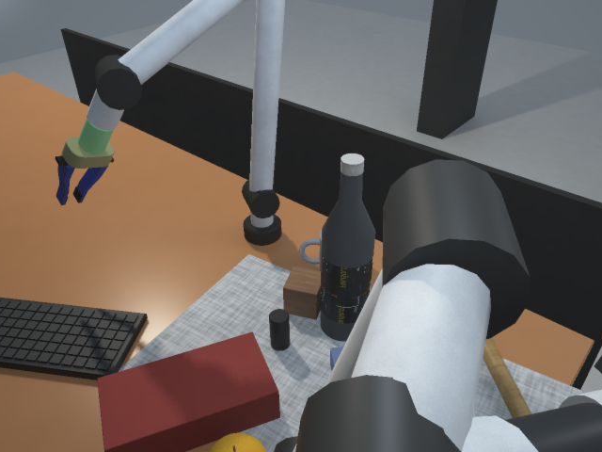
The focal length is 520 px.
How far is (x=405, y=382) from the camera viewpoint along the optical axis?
22.3cm

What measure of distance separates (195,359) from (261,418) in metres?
0.121

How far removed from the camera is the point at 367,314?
1.116ft

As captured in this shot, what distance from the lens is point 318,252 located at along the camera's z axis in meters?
0.989

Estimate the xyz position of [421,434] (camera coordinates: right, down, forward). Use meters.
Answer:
(0.048, 0.083, 0.206)

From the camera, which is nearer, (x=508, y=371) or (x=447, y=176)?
(x=447, y=176)

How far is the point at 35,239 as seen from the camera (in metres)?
1.032

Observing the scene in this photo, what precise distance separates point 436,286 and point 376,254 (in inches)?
28.78

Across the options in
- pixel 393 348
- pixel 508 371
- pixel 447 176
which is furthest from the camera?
pixel 508 371

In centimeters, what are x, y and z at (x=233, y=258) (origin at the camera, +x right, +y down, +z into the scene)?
(-12.8, 6.2, 97.7)

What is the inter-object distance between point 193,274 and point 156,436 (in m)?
0.361

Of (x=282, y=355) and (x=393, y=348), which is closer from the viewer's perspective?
(x=393, y=348)

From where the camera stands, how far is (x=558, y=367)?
0.763 meters

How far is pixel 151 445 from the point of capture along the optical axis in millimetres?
626

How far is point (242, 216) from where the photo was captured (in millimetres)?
1093

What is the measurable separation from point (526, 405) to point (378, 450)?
22.65 inches

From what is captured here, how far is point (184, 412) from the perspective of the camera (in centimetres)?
63.9
